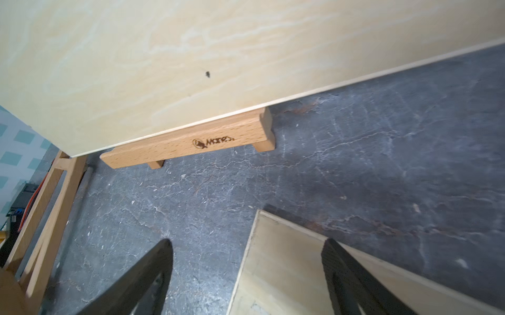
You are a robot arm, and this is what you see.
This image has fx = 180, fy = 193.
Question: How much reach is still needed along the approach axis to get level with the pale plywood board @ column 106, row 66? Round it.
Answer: 3 in.

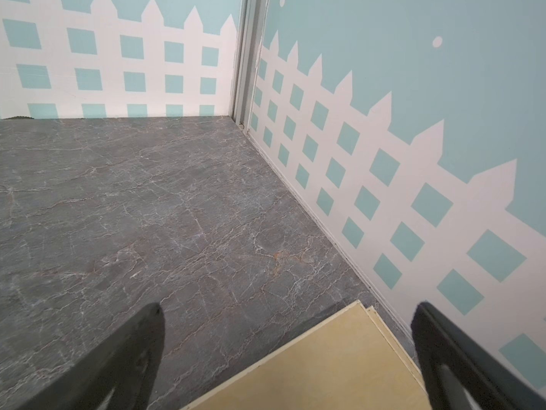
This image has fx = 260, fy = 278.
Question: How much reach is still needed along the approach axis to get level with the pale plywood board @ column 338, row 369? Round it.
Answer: 2 in.

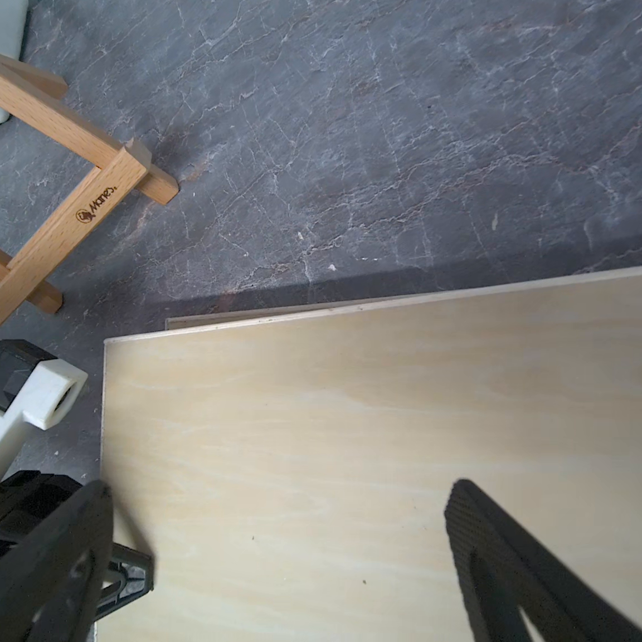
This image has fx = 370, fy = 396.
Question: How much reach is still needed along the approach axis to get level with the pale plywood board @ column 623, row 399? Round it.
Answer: 2 in.

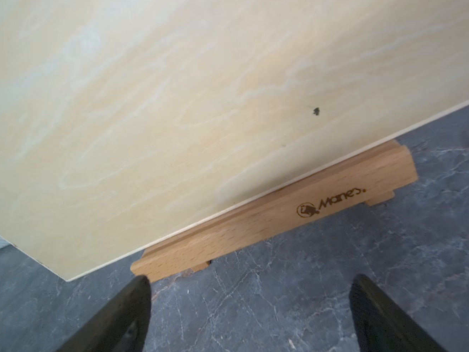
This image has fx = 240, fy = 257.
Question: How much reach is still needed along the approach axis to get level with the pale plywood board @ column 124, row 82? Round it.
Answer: 3 in.

